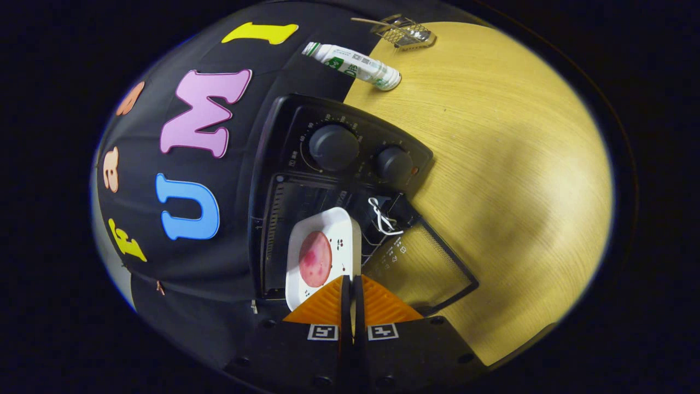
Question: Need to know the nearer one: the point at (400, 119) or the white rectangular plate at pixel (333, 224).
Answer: white rectangular plate at pixel (333, 224)

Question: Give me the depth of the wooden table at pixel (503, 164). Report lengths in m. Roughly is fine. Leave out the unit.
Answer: 0.14

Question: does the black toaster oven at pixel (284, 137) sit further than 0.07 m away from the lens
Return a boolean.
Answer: true

